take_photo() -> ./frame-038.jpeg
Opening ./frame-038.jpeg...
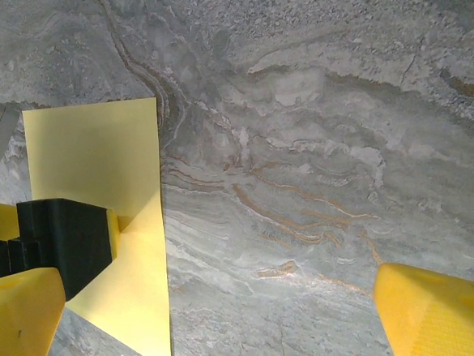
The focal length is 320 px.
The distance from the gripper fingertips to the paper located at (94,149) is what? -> approx. 0.190 m
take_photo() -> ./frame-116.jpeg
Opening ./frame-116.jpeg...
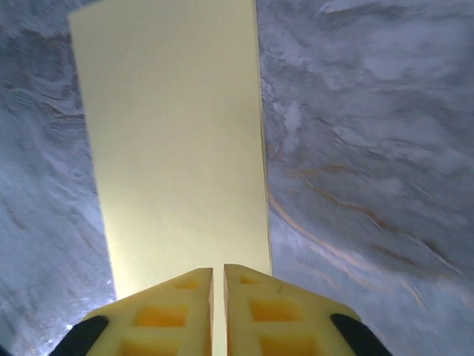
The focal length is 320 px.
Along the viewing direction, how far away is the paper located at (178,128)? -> approx. 0.133 m
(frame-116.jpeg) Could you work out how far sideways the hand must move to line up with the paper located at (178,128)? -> left: 0.016 m
